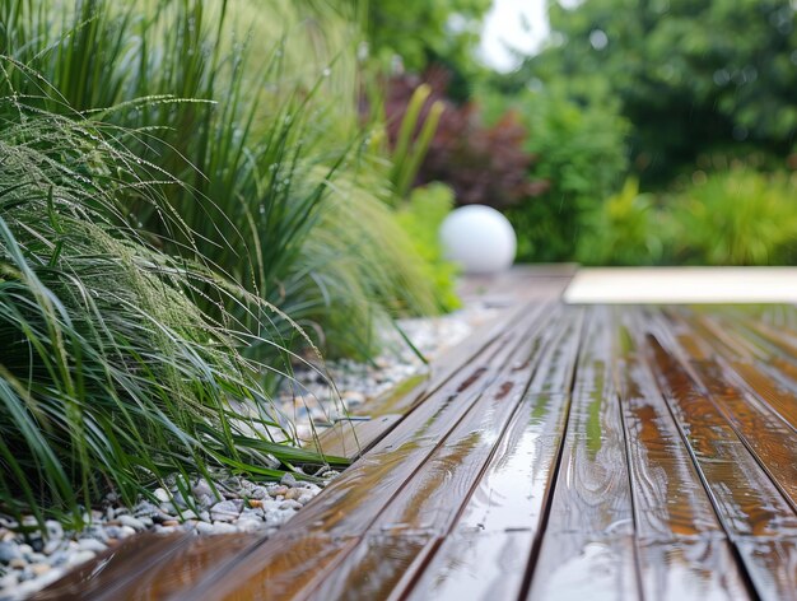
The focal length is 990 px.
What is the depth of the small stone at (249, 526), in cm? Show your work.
Edge pixels: (237, 526), (263, 525)
Real size: about 4.2 cm
Size in the image = sqrt((263 - 237)^2 + (526 - 525)^2) = 26 px
Depth = focal length * real size / size in the image = 990 * 4.2 / 26 = 159.9 cm
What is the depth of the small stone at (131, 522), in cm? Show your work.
Edge pixels: (117, 518), (145, 527)
Real size: about 4.9 cm
Size in the image = sqrt((145 - 117)^2 + (527 - 518)^2) = 29 px
Depth = focal length * real size / size in the image = 990 * 4.9 / 29 = 167.3 cm
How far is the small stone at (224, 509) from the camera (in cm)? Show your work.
Edge pixels: (210, 510), (242, 510)
Real size: about 5.5 cm
Size in the image = 242 - 210 = 32 px
Depth = focal length * real size / size in the image = 990 * 5.5 / 32 = 170.2 cm
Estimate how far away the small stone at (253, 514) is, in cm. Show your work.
Edge pixels: (240, 514), (264, 515)
Real size: about 4.1 cm
Size in the image = sqrt((264 - 240)^2 + (515 - 514)^2) = 24 px
Depth = focal length * real size / size in the image = 990 * 4.1 / 24 = 169.1 cm
